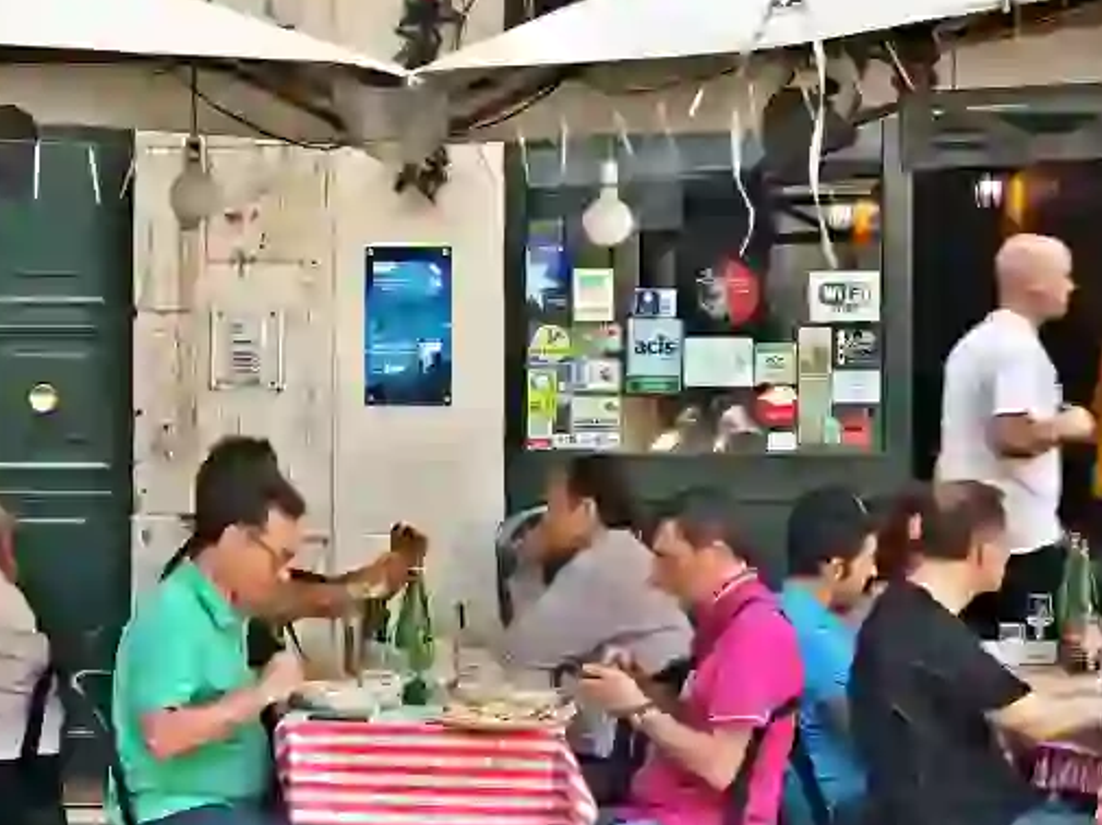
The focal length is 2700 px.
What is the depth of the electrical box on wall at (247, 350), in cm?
951.6
